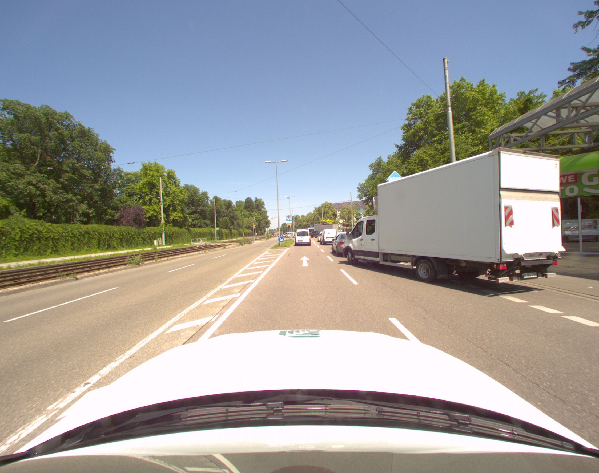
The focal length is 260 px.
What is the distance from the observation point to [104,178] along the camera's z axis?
116 feet

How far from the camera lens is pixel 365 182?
6817 cm

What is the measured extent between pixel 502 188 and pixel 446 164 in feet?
5.16

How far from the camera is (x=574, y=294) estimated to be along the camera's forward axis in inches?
246

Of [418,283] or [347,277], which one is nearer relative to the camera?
[418,283]

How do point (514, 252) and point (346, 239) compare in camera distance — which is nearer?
point (514, 252)

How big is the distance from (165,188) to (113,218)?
13294mm

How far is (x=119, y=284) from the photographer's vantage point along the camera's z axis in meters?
8.46

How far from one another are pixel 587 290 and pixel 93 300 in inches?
470

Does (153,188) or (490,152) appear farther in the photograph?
(153,188)

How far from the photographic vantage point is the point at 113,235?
95.8 ft

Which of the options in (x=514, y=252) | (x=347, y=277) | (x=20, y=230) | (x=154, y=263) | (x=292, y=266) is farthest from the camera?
(x=20, y=230)

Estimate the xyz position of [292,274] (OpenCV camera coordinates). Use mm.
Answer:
(-248, 1359, 9425)

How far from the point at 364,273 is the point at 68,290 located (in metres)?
9.50

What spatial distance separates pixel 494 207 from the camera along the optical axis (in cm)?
595

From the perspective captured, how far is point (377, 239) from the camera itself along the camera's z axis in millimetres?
10102

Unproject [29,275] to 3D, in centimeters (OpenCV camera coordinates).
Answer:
(-1195, 172, 1137)

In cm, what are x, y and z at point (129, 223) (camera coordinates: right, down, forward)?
(-2169, -159, 3269)

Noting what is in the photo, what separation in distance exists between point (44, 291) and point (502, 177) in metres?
12.7

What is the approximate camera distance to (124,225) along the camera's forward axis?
32752mm

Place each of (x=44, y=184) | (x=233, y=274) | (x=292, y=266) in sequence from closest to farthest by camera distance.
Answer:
(x=233, y=274) → (x=292, y=266) → (x=44, y=184)

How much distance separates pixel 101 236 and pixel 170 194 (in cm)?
2012

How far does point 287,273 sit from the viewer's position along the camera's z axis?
959 centimetres
